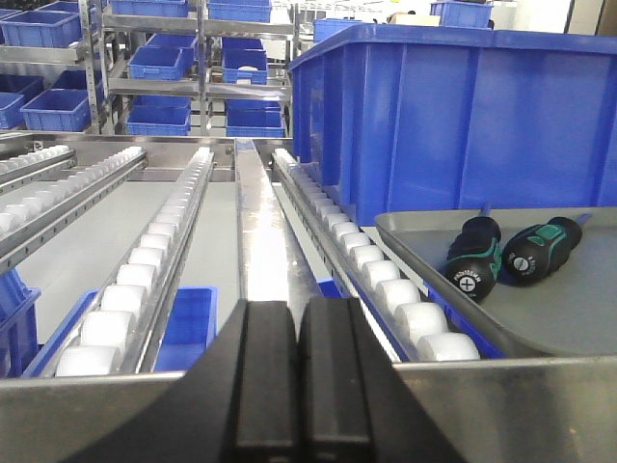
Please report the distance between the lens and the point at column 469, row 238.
The point at column 469, row 238 appears at a camera distance of 30.3 cm.
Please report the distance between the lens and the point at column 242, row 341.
The point at column 242, row 341 appears at a camera distance of 9.1 cm.
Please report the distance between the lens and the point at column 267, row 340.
The point at column 267, row 340 appears at a camera distance of 9.1 cm.
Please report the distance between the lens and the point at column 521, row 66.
The point at column 521, row 66 appears at a camera distance of 40.5 cm.
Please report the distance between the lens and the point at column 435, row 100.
The point at column 435, row 100 appears at a camera distance of 40.4 cm.
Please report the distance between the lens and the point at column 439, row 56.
The point at column 439, row 56 appears at a camera distance of 39.4 cm.
